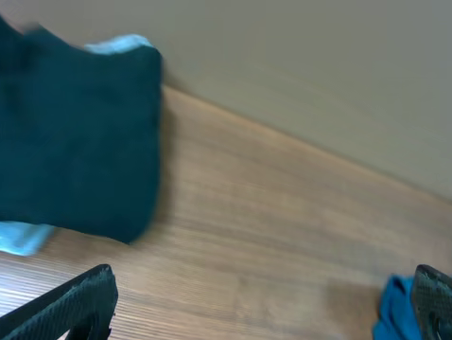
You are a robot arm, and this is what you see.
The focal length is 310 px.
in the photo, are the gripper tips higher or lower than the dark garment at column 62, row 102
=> lower
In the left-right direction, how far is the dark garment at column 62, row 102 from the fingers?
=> 21.9 cm left
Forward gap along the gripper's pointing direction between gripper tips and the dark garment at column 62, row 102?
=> roughly 25.5 cm
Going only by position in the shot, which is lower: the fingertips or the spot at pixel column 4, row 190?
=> the fingertips
